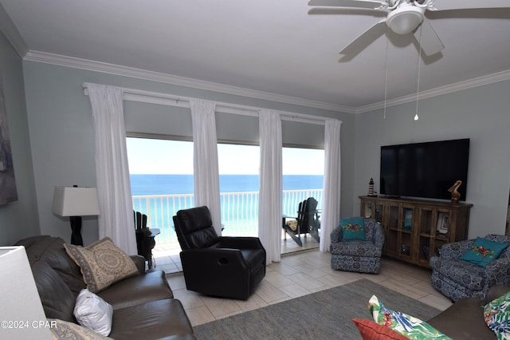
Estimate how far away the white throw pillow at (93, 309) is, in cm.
141.7
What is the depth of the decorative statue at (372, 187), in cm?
434.8
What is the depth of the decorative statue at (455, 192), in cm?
325.6
